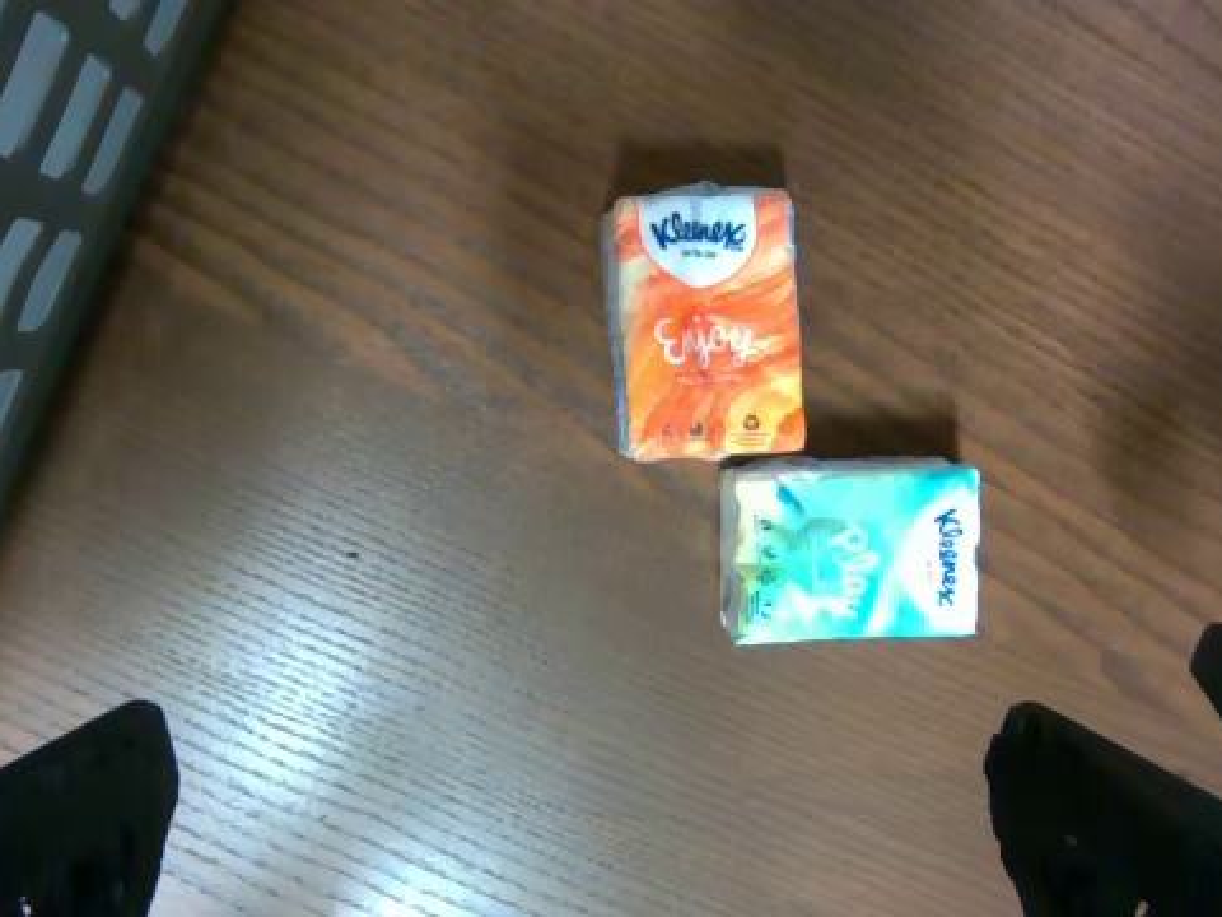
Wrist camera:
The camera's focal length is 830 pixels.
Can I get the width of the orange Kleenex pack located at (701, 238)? roughly 54 millimetres
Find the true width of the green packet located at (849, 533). roughly 51 millimetres
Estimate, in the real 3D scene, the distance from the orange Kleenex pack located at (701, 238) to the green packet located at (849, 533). roughly 94 millimetres
